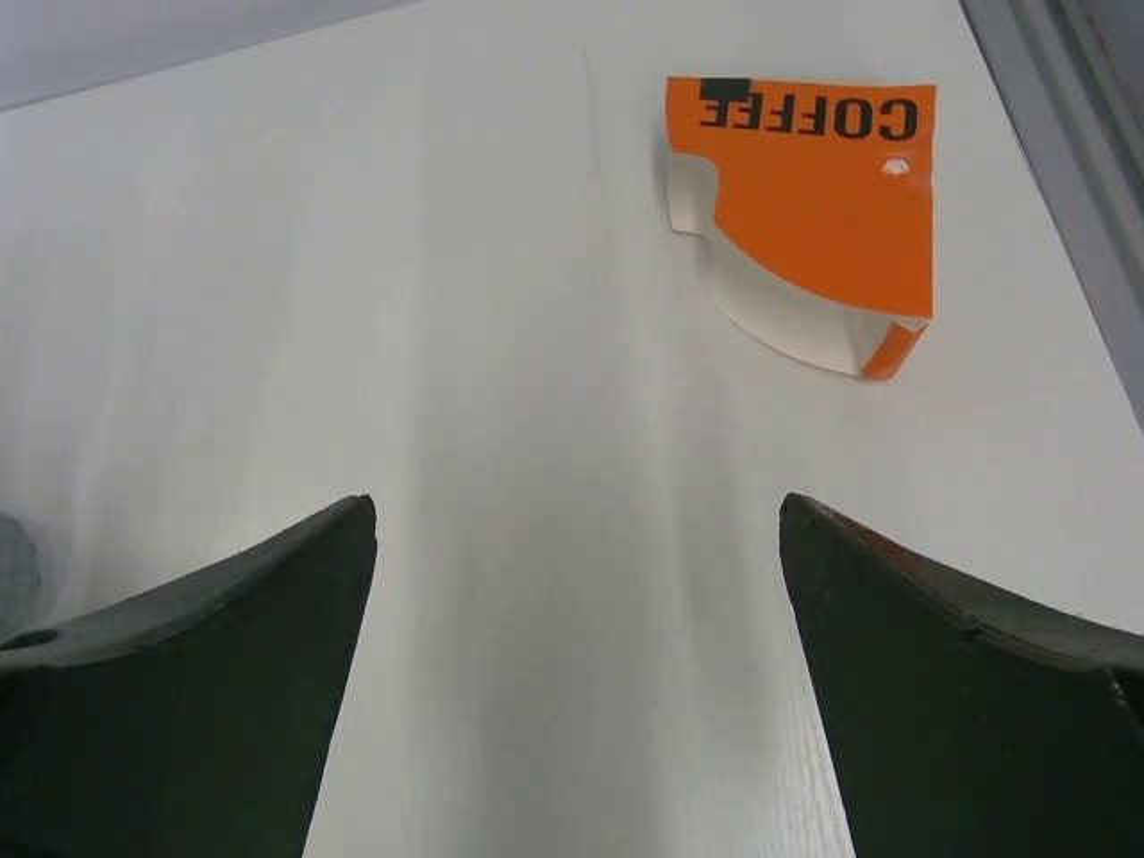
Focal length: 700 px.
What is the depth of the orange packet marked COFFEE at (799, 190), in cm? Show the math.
Real span ≈ 13.1 cm
Endpoints: (798, 359), (801, 82)
Span in pixels = √((801 - 798)² + (359 - 82)²) = 277 px
Depth = focal length · real span / span in pixels = 700 · 13.1 / 277 = 33.1 cm
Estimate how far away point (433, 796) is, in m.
0.301
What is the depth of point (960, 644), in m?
0.079
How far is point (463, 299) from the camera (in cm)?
39.2
